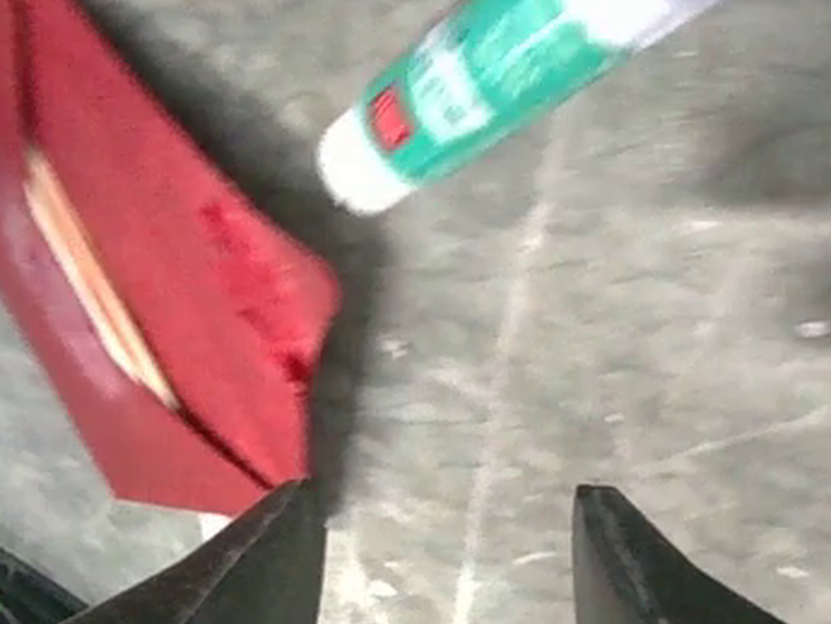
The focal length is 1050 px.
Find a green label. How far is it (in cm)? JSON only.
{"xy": [504, 61], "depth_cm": 13.4}
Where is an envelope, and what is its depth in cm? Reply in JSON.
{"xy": [169, 302], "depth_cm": 28.0}
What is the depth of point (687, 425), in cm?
18.3
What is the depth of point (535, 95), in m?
0.137
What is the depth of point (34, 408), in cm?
39.6
